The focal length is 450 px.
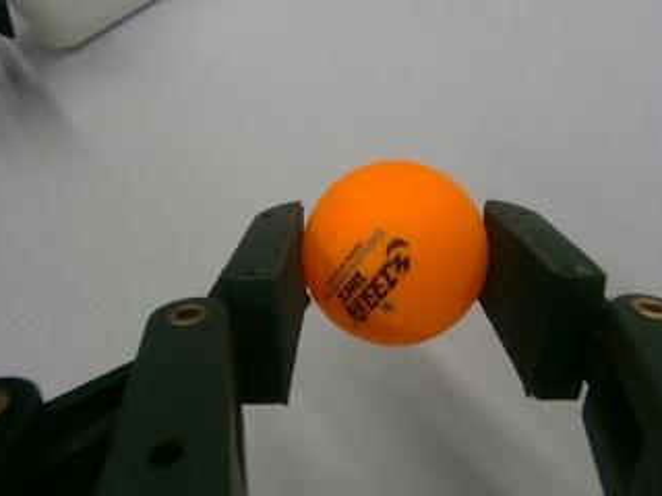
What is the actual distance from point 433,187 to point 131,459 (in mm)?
69

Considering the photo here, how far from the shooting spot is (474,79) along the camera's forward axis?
220 millimetres

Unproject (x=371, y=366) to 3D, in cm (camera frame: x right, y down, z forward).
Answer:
(1.4, 4.1, 15.5)

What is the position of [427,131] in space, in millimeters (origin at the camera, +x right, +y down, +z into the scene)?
(45, -55, 208)

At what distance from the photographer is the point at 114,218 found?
23.0 centimetres

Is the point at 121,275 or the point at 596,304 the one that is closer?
the point at 596,304

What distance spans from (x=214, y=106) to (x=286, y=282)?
0.21 m

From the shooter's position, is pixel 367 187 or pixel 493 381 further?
pixel 493 381

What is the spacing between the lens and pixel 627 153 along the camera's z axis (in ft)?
0.57

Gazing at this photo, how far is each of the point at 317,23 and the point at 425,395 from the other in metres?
0.24

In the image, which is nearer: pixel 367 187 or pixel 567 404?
pixel 367 187

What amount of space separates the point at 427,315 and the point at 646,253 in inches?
4.40

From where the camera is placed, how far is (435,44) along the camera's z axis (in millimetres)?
242

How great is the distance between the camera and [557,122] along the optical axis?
7.55 inches

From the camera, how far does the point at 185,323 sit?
7.1cm

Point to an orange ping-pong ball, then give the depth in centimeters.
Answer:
[394,249], 8.6 centimeters

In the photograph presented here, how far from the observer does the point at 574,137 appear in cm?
18.5

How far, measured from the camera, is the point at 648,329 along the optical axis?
6.4 centimetres
